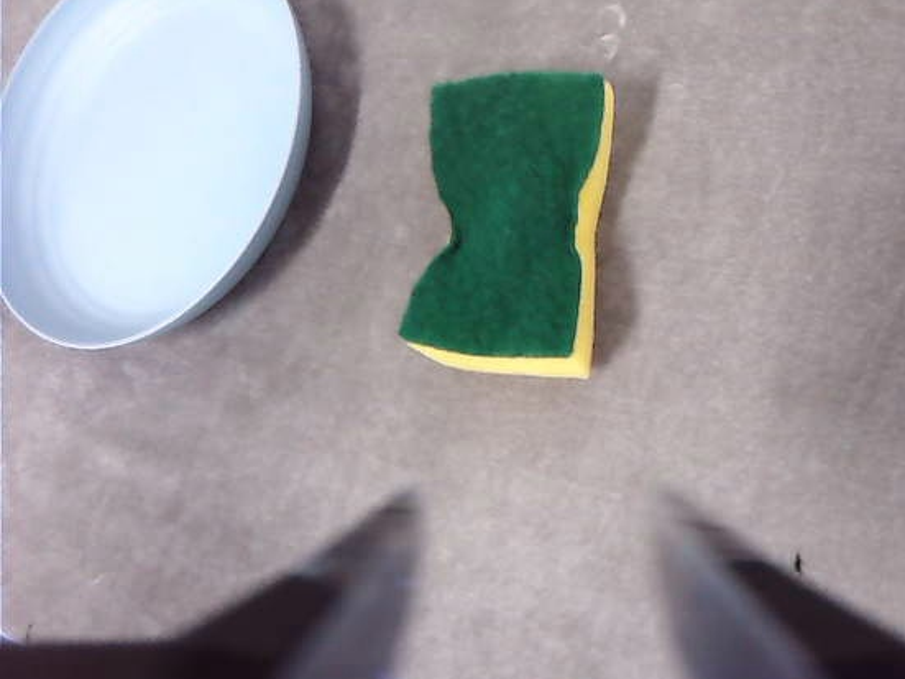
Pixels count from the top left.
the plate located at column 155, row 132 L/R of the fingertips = Left.
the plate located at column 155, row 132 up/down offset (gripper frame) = Up 4.4 cm.
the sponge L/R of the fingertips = Left.
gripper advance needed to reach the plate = 26.4 cm.
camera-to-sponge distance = 24.6 cm.
